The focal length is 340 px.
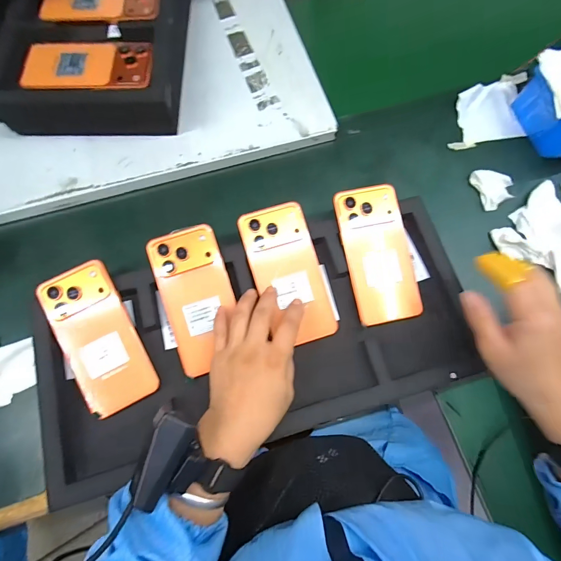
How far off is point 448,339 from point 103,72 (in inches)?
20.95

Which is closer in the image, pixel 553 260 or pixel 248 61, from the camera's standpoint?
pixel 553 260

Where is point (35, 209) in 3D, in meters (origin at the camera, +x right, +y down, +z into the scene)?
(-0.307, -0.089, 0.430)

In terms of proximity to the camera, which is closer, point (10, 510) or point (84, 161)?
point (10, 510)

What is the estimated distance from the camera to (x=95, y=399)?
0.367 metres

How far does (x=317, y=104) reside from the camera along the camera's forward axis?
1.603ft

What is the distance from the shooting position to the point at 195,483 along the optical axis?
285 mm

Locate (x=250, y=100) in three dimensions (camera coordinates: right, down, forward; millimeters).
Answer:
(-43, -257, 491)

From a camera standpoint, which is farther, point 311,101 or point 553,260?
point 311,101

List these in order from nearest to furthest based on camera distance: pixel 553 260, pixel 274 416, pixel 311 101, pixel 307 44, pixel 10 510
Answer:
pixel 274 416, pixel 10 510, pixel 553 260, pixel 311 101, pixel 307 44

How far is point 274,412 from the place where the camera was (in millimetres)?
320

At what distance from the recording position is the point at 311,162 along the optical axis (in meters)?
0.479

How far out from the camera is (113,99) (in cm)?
41.6

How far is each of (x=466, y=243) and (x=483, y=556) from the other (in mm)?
347

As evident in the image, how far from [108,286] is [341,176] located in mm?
332

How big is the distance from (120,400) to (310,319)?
0.742 feet

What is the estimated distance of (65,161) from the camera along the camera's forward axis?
0.459 meters

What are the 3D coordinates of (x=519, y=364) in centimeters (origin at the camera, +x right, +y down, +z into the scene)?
(21.4, 7.5, 30.7)

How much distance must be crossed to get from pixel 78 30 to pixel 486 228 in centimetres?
61.6

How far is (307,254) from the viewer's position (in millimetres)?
404

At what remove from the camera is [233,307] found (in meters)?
0.381

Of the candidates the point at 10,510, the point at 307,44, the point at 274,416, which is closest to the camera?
the point at 274,416

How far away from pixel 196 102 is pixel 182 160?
9.9 centimetres
